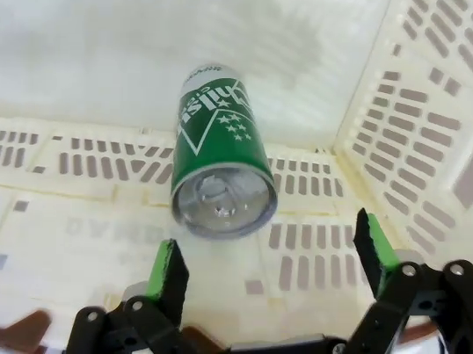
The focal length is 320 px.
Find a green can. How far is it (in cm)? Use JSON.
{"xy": [220, 162], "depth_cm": 14.5}
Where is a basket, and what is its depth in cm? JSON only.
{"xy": [105, 30], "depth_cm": 21.2}
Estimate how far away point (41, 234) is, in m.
0.15
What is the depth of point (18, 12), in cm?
18.7
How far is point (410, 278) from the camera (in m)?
0.09
